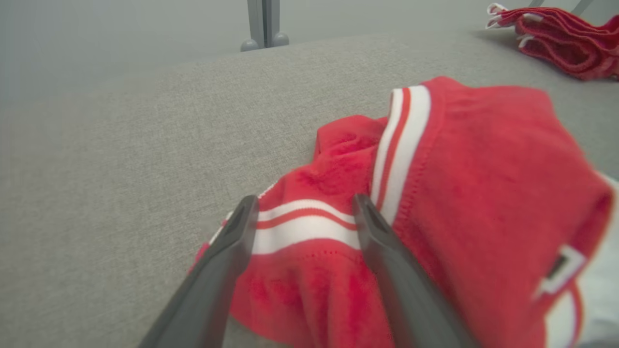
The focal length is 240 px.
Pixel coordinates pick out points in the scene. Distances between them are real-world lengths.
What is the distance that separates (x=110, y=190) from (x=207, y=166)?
5.6 cm

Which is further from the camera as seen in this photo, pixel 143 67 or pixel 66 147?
pixel 143 67

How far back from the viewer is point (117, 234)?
0.395 ft

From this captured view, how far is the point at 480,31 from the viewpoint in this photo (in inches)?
13.03

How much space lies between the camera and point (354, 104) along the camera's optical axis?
0.20 m

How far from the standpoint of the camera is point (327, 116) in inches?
7.21

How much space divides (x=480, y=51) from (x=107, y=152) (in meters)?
0.39

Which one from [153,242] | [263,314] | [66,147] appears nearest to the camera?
[263,314]

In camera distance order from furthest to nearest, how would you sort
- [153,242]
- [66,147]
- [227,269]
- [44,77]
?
[44,77], [66,147], [153,242], [227,269]

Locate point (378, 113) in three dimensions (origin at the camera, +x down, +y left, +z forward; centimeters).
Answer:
(-4.4, -5.6, 18.8)

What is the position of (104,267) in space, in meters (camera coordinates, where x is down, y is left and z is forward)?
(0.047, 0.097, 0.111)

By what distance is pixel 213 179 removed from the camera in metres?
0.14

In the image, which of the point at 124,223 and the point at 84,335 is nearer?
the point at 84,335

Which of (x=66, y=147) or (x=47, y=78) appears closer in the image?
(x=66, y=147)

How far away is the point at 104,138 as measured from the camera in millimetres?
162

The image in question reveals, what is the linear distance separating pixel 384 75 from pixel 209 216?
19.7 centimetres

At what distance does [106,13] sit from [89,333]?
483mm

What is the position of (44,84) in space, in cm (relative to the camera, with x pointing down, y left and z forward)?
(-15.1, 46.8, 39.7)

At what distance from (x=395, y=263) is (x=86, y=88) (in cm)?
28.1

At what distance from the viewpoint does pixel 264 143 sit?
163 millimetres

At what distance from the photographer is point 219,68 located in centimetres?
22.8

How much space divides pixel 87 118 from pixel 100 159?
0.180 ft

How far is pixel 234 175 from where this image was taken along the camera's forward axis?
14.6 centimetres
